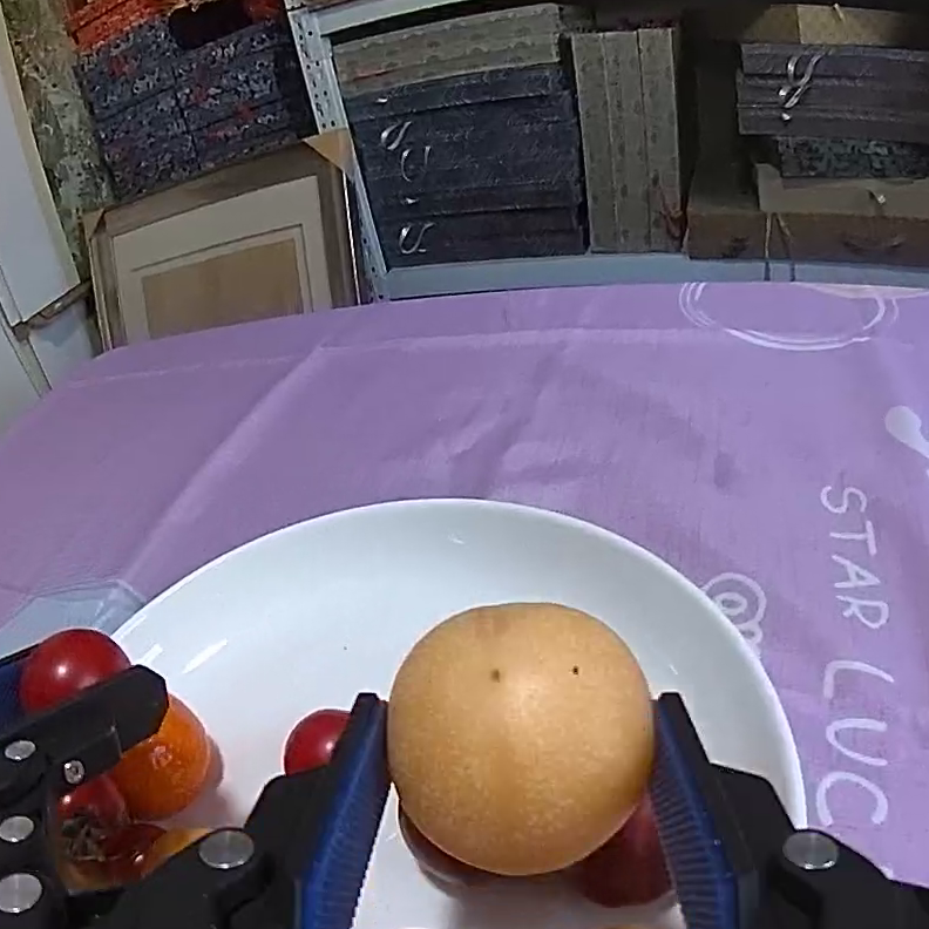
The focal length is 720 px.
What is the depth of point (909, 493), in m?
0.290
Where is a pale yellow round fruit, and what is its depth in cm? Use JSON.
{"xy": [523, 739], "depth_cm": 10.3}
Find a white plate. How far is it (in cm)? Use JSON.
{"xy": [307, 617], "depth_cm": 27.7}
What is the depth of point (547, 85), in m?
0.999
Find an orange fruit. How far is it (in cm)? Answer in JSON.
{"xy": [171, 766], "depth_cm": 20.7}
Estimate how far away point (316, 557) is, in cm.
28.1
